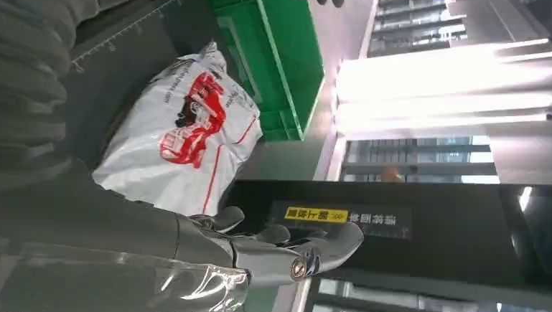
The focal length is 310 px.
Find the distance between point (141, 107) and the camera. Close to 12.0 inches.
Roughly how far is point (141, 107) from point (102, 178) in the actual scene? 3.0 inches
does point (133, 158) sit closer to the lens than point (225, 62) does Yes.
